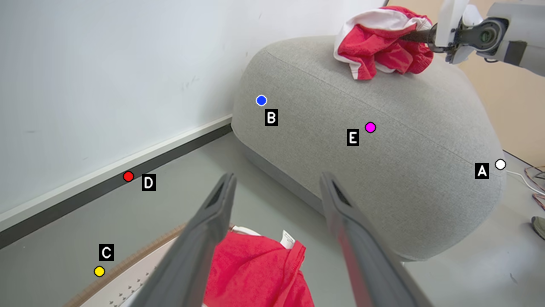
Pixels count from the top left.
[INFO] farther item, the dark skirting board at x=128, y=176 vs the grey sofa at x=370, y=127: The dark skirting board
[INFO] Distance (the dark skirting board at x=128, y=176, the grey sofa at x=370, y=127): 0.539 meters
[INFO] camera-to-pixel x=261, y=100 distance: 0.454 meters
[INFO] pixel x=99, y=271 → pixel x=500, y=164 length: 0.723 meters
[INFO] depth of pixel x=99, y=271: 0.358 meters
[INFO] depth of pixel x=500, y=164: 0.330 meters
